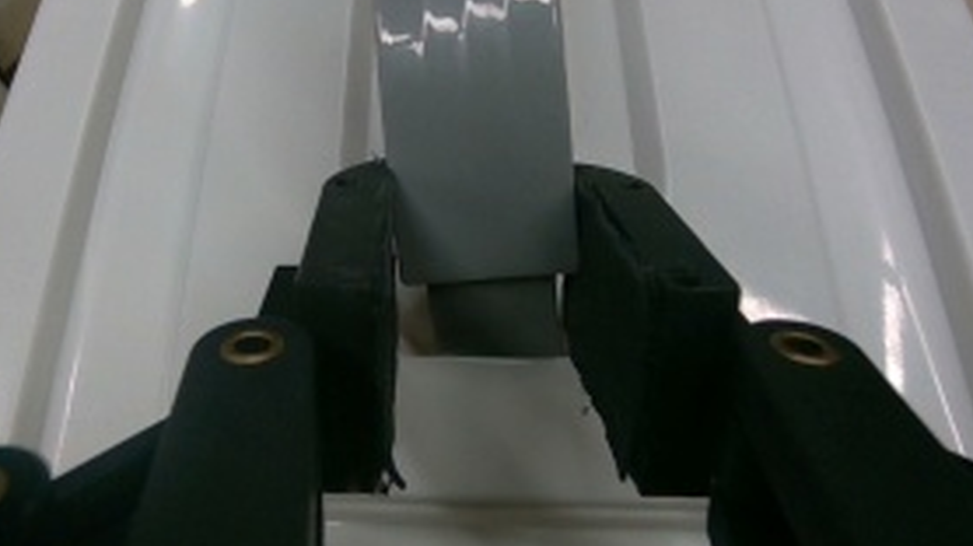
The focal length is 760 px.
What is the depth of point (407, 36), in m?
0.105
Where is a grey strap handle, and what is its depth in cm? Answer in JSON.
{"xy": [470, 54], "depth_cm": 10.2}
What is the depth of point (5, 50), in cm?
26.1
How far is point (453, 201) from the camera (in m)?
0.102
